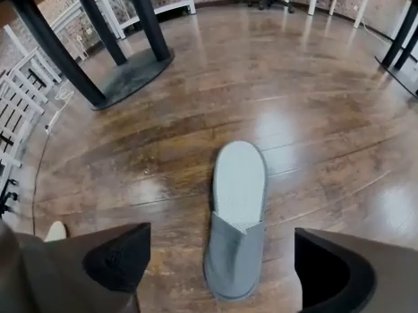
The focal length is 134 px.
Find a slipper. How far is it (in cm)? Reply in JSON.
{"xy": [236, 218], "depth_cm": 24.8}
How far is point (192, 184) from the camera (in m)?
0.324
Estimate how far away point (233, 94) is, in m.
0.427
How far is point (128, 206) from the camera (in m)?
0.319
